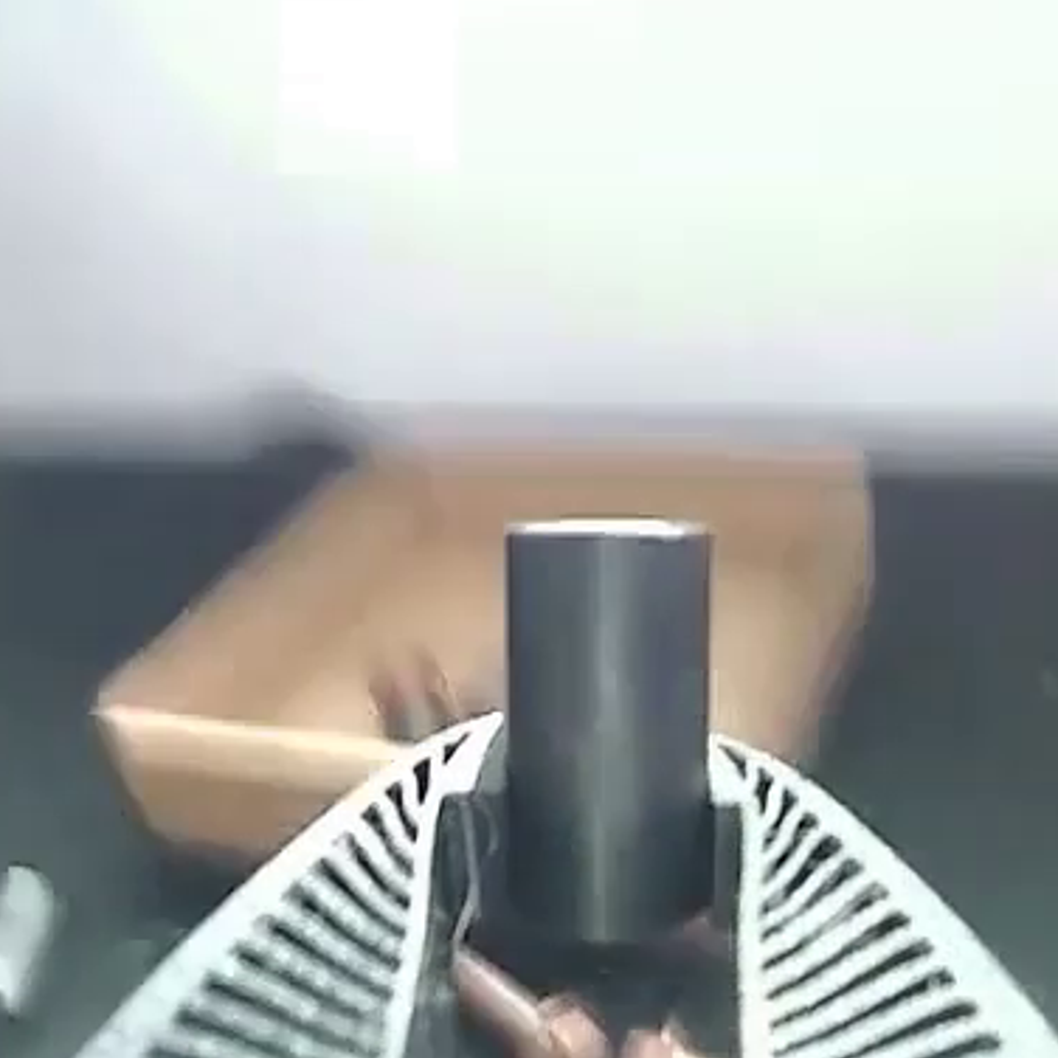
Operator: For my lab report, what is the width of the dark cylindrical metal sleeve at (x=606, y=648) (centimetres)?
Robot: 1.8
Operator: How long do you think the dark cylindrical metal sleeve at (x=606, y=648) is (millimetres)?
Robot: 37
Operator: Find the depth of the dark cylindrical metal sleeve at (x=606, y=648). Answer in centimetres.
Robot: 10.8
